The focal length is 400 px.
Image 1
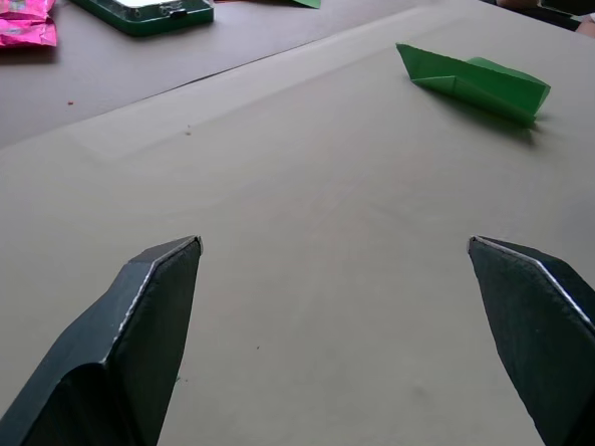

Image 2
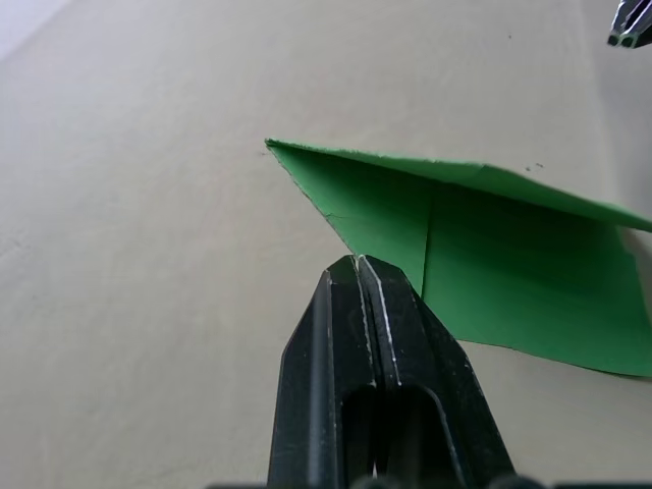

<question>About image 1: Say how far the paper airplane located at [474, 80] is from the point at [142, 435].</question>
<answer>The 3D distance between the paper airplane located at [474, 80] and the point at [142, 435] comes to 36.8cm.</answer>
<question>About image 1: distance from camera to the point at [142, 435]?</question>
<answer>The estimated depth of the point at [142, 435] from the camera is 6.6cm.</answer>
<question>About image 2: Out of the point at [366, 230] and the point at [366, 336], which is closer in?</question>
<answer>From the camera's viewpoint, the closer of the point at [366, 230] and the point at [366, 336] is the point at [366, 336].</answer>
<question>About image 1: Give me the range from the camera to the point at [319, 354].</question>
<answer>The camera is separated from the point at [319, 354] by 16.9cm.</answer>
